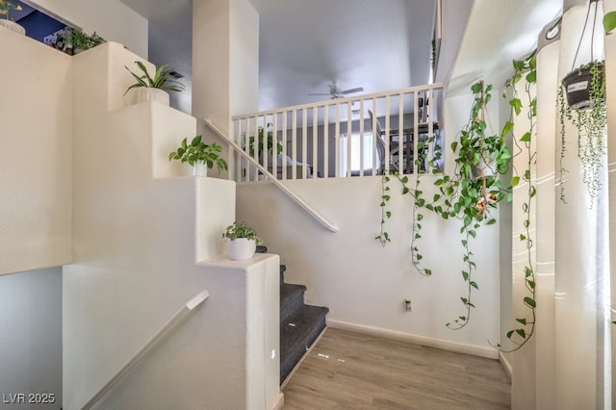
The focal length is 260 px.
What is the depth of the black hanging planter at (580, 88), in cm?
88.6
